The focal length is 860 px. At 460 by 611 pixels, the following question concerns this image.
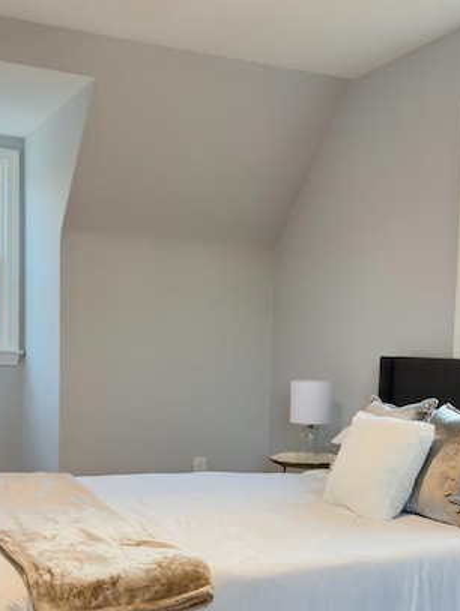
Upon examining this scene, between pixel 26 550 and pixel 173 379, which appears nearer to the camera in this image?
pixel 26 550

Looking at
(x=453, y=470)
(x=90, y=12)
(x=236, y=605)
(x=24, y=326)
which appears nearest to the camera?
(x=236, y=605)

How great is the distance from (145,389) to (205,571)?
3.30 meters

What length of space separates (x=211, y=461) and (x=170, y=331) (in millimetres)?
877

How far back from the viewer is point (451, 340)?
391 cm

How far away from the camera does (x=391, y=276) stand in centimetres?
437

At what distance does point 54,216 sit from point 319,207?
155 cm

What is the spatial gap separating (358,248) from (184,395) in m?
1.49

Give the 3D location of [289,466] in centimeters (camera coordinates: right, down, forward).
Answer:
(32, 86, 455)

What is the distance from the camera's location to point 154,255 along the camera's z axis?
17.5ft

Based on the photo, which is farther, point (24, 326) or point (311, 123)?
point (24, 326)

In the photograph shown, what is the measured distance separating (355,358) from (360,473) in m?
1.73

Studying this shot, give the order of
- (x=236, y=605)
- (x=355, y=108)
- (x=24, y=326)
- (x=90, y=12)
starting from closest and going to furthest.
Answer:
(x=236, y=605) → (x=90, y=12) → (x=355, y=108) → (x=24, y=326)

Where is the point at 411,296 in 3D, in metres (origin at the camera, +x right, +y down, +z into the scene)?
(0.89, -0.04, 4.21)

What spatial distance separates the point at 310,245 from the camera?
518 cm

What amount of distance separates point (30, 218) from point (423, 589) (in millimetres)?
4202

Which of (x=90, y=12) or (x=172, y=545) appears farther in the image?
(x=90, y=12)

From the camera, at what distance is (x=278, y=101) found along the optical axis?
4.84m

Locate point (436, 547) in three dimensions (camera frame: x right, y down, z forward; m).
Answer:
(0.58, 0.68, 2.35)

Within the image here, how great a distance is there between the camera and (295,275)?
211 inches

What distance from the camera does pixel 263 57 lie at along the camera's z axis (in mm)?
4547

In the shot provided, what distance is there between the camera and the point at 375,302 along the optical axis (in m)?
4.48

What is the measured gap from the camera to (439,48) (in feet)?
13.6
